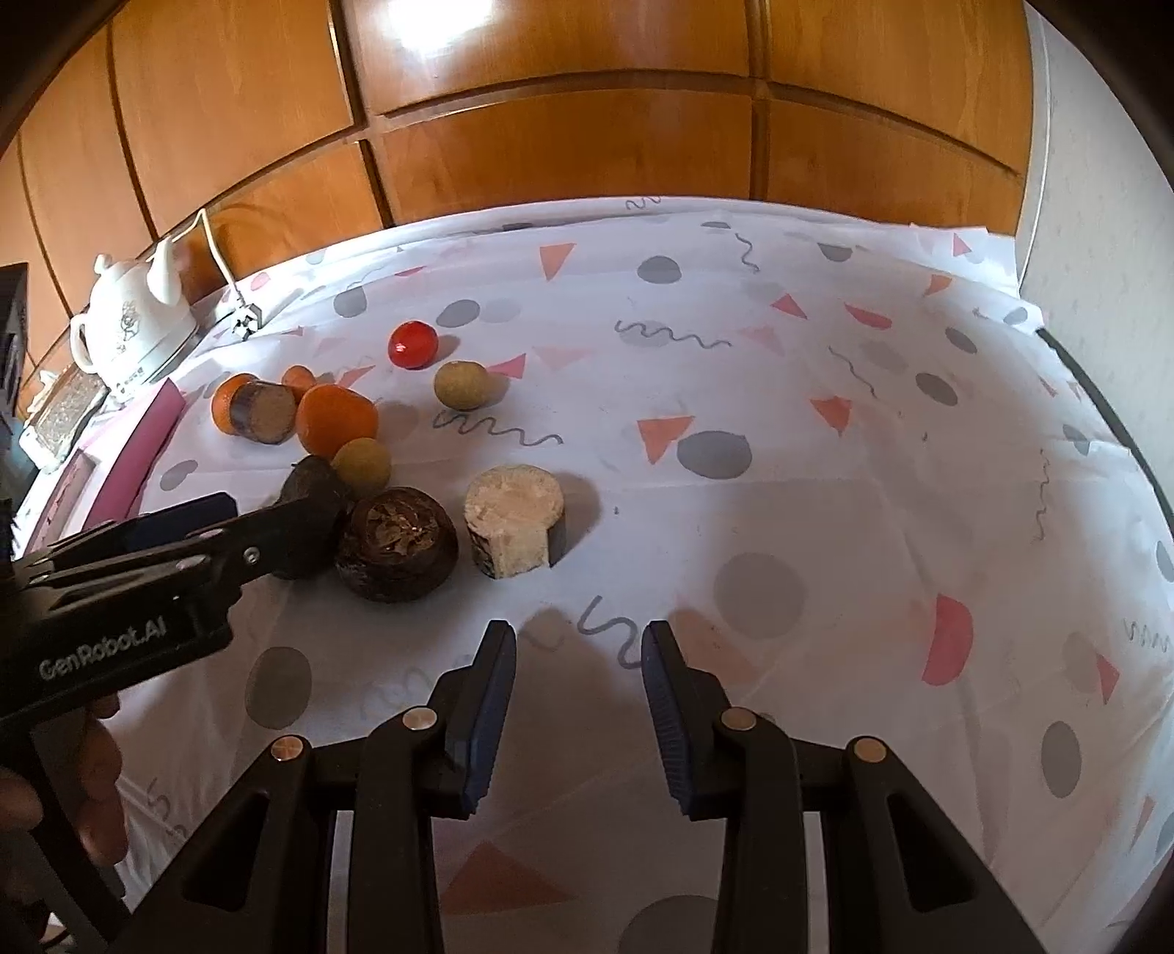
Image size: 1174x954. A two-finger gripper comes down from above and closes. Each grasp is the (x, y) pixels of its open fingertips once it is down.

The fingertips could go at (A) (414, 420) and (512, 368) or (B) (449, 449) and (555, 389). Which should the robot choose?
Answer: A

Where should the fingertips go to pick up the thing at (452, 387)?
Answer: [[424, 391], [506, 396]]

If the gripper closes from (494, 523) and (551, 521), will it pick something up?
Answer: No

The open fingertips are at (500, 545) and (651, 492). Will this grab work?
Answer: No

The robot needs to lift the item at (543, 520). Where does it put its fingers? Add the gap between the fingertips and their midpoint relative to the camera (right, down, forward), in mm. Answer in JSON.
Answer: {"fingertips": [[442, 553], [597, 506]], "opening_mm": 55, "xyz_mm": [-19, 6, 151]}

